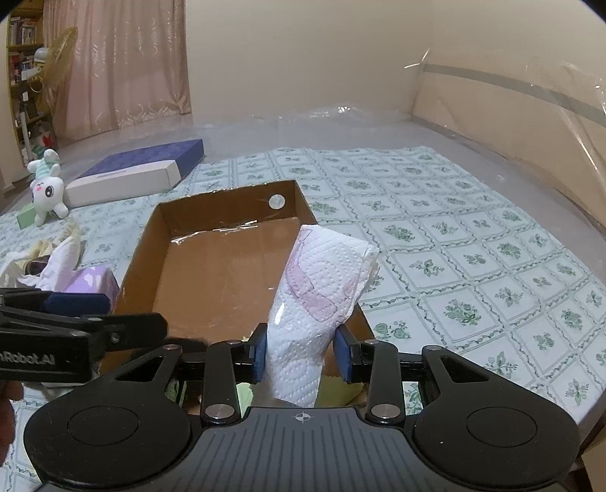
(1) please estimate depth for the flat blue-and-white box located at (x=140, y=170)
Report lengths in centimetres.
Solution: 53.9 centimetres.
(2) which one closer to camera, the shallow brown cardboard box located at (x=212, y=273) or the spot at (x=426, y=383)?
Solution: The spot at (x=426, y=383).
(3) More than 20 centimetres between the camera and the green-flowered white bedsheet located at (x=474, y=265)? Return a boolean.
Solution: True
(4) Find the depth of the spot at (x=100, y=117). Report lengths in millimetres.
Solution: 1575 millimetres.
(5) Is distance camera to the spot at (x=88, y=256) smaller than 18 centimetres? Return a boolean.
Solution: False
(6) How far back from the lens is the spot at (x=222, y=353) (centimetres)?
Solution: 9.5 centimetres.
